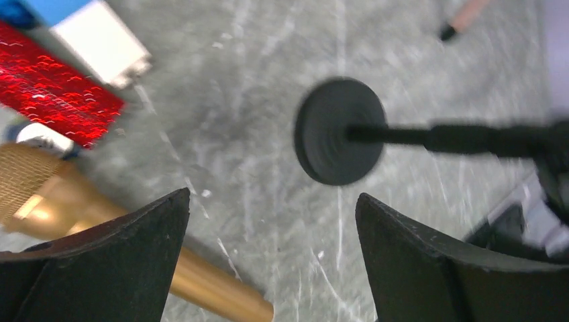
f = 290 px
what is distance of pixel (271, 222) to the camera about 27.5 cm
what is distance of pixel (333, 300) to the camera about 32.5 cm
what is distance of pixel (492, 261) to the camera about 6.5 cm
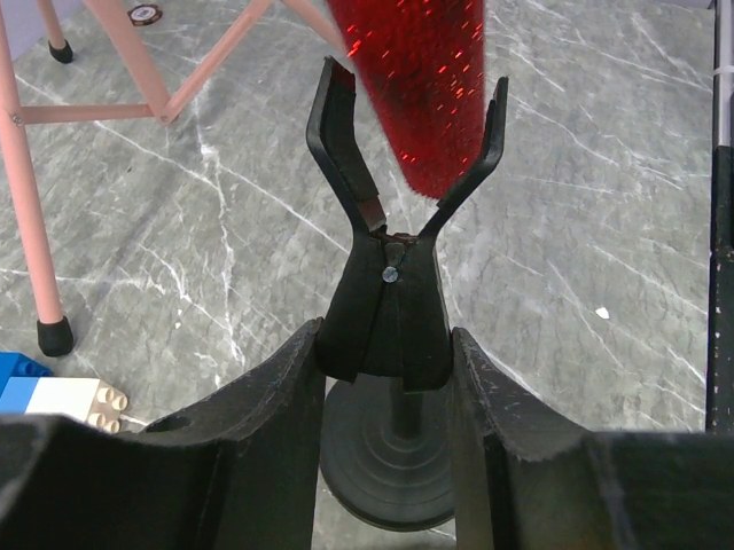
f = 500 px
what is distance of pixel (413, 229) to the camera about 39.4 cm
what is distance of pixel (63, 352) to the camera about 36.0 cm
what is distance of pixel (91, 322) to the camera about 37.7 cm
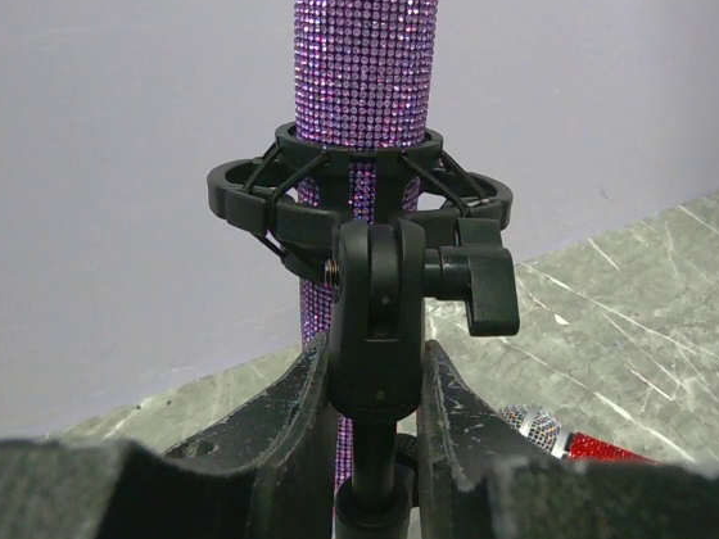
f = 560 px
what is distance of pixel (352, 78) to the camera about 15.1 cm
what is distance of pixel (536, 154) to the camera about 49.5 cm
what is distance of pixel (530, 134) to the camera about 48.2 cm
